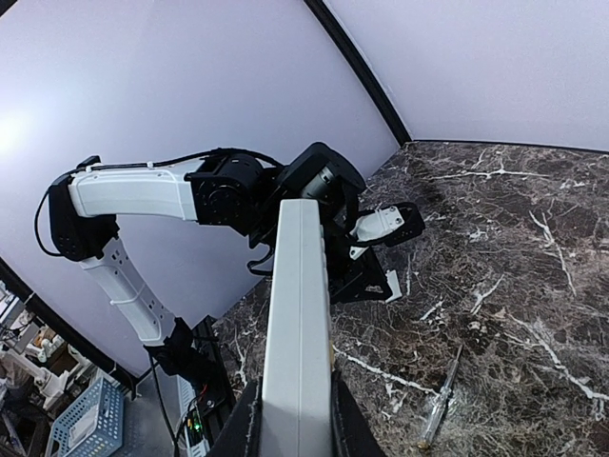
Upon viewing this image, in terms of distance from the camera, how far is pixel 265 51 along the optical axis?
0.70m

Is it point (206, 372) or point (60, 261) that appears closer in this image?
point (206, 372)

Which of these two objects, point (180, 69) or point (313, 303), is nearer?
point (313, 303)

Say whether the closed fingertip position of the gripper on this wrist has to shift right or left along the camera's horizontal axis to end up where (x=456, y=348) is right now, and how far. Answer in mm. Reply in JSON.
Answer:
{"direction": "right", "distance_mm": 192}

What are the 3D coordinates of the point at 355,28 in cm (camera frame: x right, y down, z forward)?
(15.1, -50.4, 70.3)

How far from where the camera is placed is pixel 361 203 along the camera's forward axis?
2.449ft

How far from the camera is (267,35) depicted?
691 mm

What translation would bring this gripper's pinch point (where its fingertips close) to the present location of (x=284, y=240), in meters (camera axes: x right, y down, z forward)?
(-0.005, -0.047, 0.042)

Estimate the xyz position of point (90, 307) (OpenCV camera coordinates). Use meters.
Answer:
(-0.493, 0.190, 0.666)

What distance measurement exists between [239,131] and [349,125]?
29.3cm

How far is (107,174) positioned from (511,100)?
2.240 feet

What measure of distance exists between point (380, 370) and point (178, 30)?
768mm

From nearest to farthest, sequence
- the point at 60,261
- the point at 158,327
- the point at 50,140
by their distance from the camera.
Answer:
the point at 158,327 → the point at 50,140 → the point at 60,261

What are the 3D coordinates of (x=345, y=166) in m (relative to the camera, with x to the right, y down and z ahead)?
(0.052, -0.064, 0.327)

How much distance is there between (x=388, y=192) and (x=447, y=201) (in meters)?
0.17

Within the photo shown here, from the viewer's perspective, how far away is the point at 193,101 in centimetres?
66.6

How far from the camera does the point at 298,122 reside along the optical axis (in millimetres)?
767

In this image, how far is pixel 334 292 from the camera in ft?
1.23

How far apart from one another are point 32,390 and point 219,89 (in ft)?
9.96

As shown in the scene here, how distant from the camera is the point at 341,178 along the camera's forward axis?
1.002 feet

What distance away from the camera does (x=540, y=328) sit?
0.920ft

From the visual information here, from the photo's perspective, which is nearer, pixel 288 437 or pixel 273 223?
pixel 288 437

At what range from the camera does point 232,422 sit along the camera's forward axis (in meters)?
0.07

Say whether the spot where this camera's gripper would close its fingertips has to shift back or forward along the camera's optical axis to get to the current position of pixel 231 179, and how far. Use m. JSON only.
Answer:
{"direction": "forward", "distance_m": 0.216}

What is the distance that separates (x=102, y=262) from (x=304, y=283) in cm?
39.7

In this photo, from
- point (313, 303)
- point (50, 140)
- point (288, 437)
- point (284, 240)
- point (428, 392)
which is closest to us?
point (288, 437)

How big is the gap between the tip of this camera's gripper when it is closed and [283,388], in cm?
1.6
